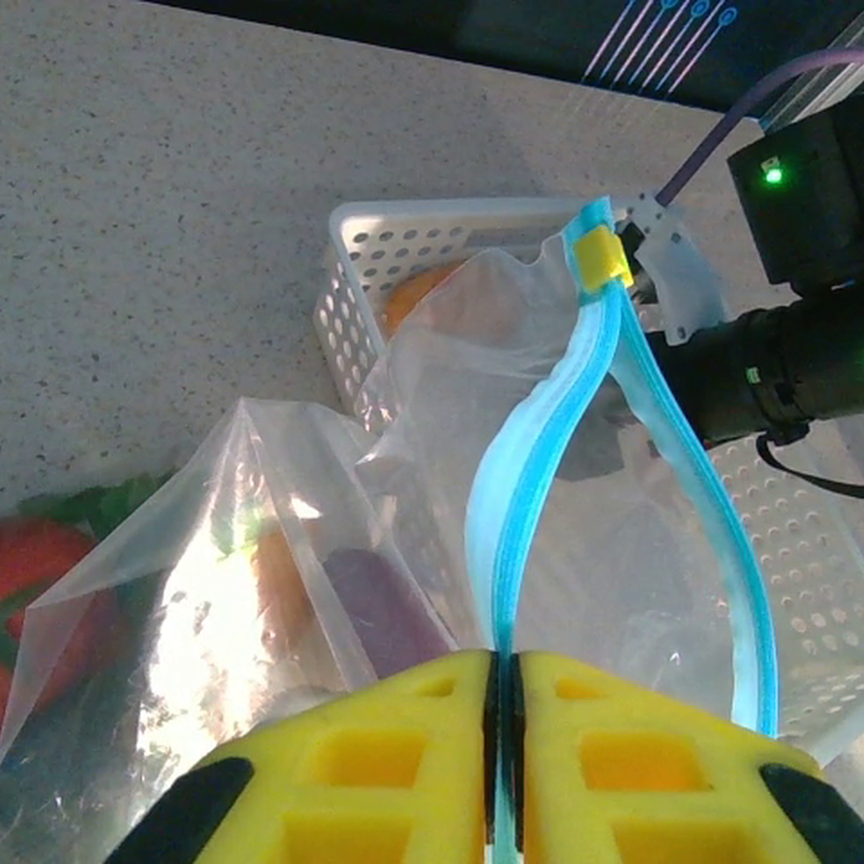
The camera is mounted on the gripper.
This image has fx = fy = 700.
Please say if the white perforated basket at (821, 593) is on the left or right of the tool.
(A) right
(B) left
A
From the camera, how far is the white perforated basket at (821, 593)?
(A) 0.216 metres
(B) 0.435 metres
(C) 0.307 metres
B
